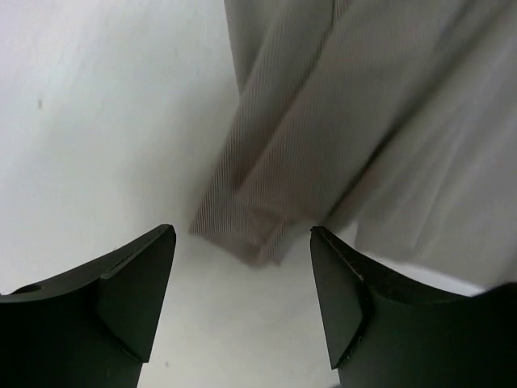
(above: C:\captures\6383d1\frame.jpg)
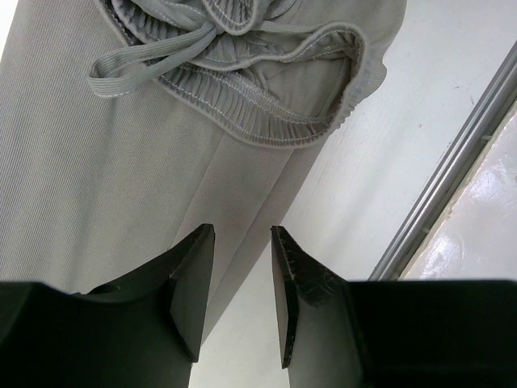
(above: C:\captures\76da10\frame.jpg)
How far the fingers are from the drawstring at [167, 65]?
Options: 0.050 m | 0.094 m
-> 0.094 m
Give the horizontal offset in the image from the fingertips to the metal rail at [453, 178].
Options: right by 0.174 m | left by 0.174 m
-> right by 0.174 m
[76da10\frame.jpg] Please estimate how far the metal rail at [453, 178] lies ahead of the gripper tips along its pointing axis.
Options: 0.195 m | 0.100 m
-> 0.100 m
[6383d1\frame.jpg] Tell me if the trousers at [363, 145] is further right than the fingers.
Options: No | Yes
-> Yes
